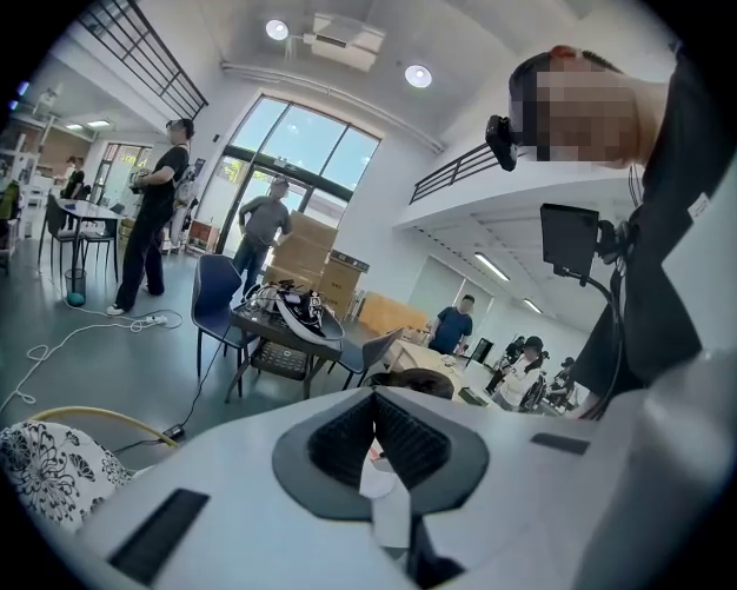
Query: Quick one: depth of pixel (325,250)?
1) 4.12 meters
2) 2.63 meters
Result: 2
Query: Quick one: depth of pixel (413,183)?
1) 2.07 meters
2) 3.88 meters
3) 7.26 meters
4) 1.11 meters
Result: 2
Query: Quick one: depth of pixel (483,304)?
1) 2.67 meters
2) 5.14 meters
Result: 2
